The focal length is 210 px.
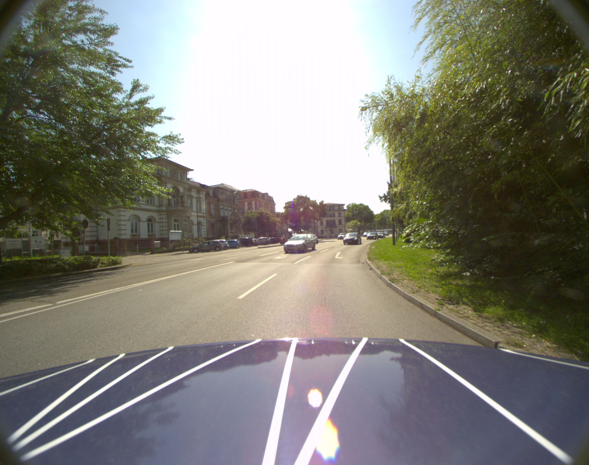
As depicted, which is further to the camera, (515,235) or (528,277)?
(515,235)

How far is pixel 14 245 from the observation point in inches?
589

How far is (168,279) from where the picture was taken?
27.9 ft

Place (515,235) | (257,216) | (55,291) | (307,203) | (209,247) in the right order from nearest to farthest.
1. (515,235)
2. (55,291)
3. (209,247)
4. (307,203)
5. (257,216)

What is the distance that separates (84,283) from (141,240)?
24.6 metres

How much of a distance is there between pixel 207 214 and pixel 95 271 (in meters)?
34.0

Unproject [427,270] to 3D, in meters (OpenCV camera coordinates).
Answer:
(4.61, 1.25, 7.24)

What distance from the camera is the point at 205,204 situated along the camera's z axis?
43.5 meters

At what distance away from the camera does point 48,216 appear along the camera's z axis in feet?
41.0

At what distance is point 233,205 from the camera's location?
53633 millimetres

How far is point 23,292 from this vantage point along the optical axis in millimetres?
7549

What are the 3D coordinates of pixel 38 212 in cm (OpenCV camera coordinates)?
(-1327, -115, 1065)

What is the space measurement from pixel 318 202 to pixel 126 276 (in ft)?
131

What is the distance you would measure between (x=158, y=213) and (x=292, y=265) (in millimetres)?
31079

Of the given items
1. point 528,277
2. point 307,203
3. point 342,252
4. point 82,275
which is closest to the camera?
point 528,277

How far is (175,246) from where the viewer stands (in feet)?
93.6

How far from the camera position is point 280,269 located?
378 inches

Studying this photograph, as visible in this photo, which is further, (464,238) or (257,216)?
(257,216)

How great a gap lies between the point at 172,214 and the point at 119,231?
780 cm

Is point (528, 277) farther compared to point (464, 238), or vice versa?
point (464, 238)

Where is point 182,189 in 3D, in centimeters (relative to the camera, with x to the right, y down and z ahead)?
(-2007, -806, 3667)

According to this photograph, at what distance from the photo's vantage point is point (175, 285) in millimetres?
7335

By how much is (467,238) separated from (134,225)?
35981 mm
